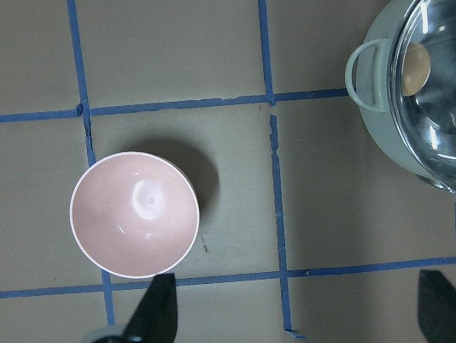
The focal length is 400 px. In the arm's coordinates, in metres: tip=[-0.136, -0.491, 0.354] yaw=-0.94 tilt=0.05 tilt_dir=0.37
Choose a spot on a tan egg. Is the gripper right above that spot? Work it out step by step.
Tan egg: pixel (416, 69)
Going straight down, the gripper lands at: (271, 166)
Gap right in the picture ≈ 0.158 m
Gap up in the picture ≈ 0.115 m
Picture right, in the arm's axes = (cos(yaw), sin(yaw)) = (cos(-0.94), sin(-0.94)) = (0.590, -0.808)
Picture up, in the arm's axes = (-sin(yaw), cos(yaw)) = (0.808, 0.590)
Move = gap right × picture right + gap up × picture up = 0.158 × (0.590, -0.808) + 0.115 × (0.808, 0.590) = (0.186, -0.060) m
New position = tip + move = (-0.136, -0.491) + (0.186, -0.060) = (0.050, -0.551) m
Length of the move = √(0.186² + (-0.060)²) = 0.195 m
Lined up (within 0.02 m)? 0.195 ≥ 0.02, so no
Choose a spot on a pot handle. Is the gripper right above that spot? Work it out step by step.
Pot handle: pixel (382, 44)
Going straight down, the gripper lands at: (271, 166)
Gap right in the picture ≈ 0.107 m
Gap up in the picture ≈ 0.134 m
Picture right, in the arm's axes = (cos(yaw), sin(yaw)) = (cos(-0.94), sin(-0.94)) = (0.590, -0.808)
Picture up, in the arm's axes = (-sin(yaw), cos(yaw)) = (0.808, 0.590)
Move = gap right × picture right + gap up × picture up = 0.107 × (0.590, -0.808) + 0.134 × (0.808, 0.590) = (0.171, -0.007) m
New position = tip + move = (-0.136, -0.491) + (0.171, -0.007) = (0.035, -0.498) m
Length of the move = √(0.171² + (-0.007)²) = 0.171 m
Lined up (within 0.02 m)? 0.171 ≥ 0.02, so no
